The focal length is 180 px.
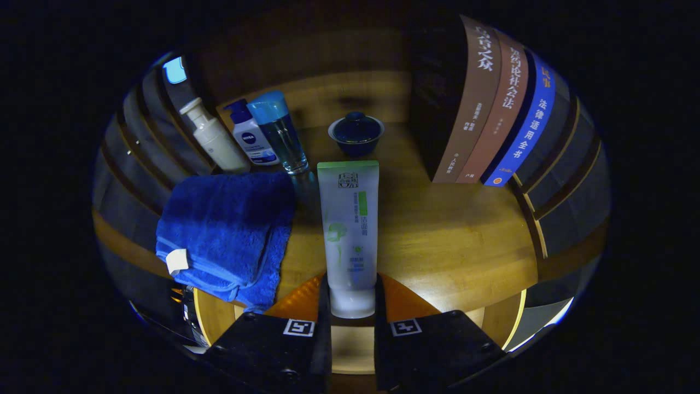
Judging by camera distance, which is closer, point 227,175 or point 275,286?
point 275,286

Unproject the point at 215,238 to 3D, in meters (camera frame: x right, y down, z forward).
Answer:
(-0.136, 0.039, 0.134)

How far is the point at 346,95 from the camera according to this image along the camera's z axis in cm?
25.0

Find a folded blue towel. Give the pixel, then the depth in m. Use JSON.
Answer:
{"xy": [224, 235], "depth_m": 0.136}

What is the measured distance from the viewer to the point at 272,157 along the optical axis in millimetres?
257

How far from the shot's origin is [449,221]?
18.8 centimetres

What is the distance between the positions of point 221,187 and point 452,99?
262mm

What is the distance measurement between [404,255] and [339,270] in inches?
3.39

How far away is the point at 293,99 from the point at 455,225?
33.9cm

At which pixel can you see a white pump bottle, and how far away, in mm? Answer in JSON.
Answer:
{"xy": [210, 137], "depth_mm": 173}

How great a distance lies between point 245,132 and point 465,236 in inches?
12.64

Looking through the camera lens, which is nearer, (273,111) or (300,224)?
(273,111)

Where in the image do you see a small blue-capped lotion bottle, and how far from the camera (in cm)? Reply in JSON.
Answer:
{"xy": [250, 137], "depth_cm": 20.7}

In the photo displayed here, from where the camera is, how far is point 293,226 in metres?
0.20

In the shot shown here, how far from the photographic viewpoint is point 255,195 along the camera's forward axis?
16.4cm

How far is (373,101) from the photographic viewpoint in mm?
261

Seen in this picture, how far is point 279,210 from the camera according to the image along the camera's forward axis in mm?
188

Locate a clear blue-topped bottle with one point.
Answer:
(281, 134)

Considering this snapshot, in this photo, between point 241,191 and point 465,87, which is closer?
point 465,87

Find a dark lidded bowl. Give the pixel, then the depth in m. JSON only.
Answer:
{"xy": [356, 134], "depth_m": 0.214}

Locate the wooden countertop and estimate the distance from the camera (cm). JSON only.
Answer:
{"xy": [454, 241], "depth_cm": 17.5}

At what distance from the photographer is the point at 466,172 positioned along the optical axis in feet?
0.63

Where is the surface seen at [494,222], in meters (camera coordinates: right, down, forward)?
(0.180, 0.028, 0.178)
